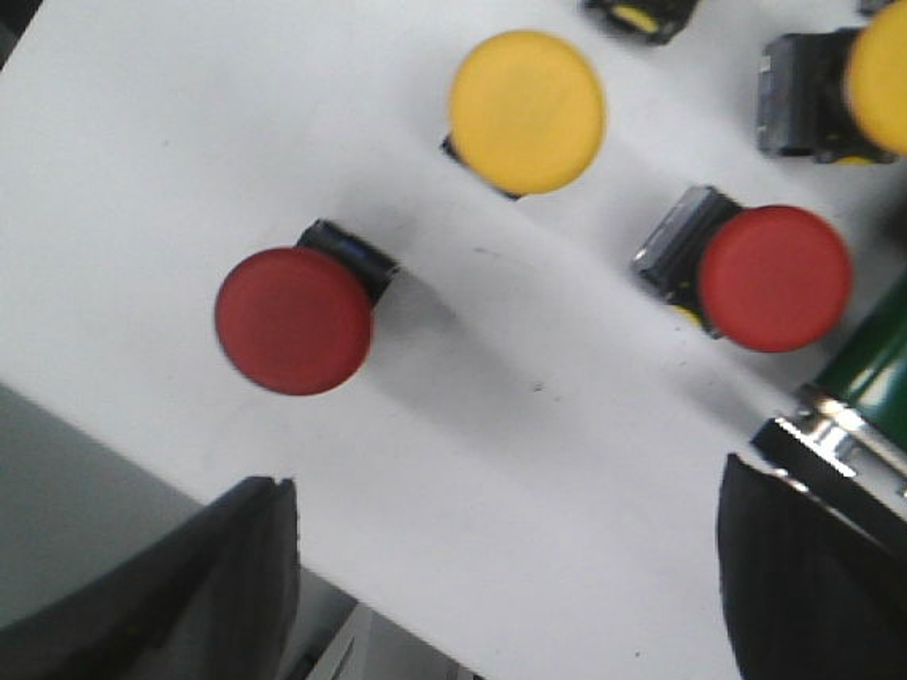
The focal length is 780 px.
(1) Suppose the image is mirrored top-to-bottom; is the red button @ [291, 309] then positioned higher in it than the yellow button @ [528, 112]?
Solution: Yes.
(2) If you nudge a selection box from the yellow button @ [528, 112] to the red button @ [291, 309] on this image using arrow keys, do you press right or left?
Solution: Left.
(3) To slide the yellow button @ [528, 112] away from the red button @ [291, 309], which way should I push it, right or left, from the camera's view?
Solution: Right.
